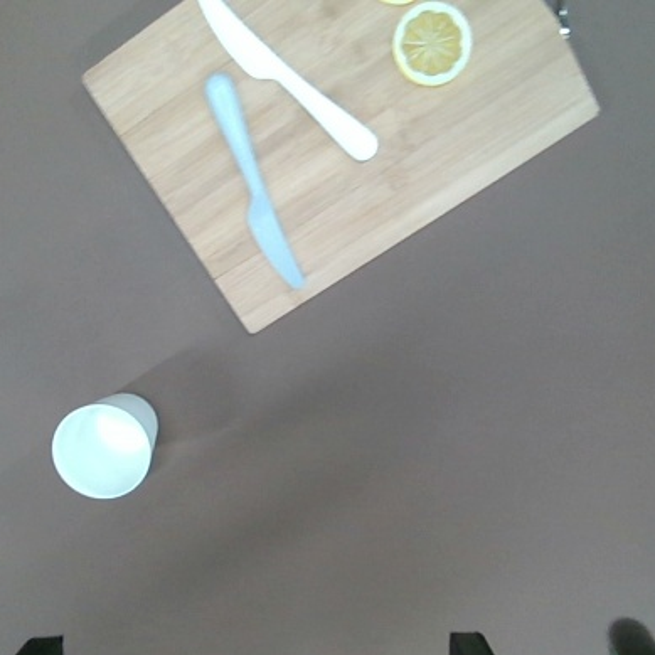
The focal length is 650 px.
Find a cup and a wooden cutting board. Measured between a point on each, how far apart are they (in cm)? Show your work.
Cup: pixel (103, 441), depth ~ 50.9 cm
Wooden cutting board: pixel (452, 138), depth ~ 51.1 cm
Offset in the image plane ~ 36.3 cm
Depth offset = 51.1 - 50.9 = 0.2 cm
Straight-line distance = sqrt(offset in the image plane**2 + depth offset**2) = sqrt(36.3**2 + 0.2**2) = 36.3 cm
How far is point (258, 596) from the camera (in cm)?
62.5
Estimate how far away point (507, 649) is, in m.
0.64
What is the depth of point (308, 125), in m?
0.51
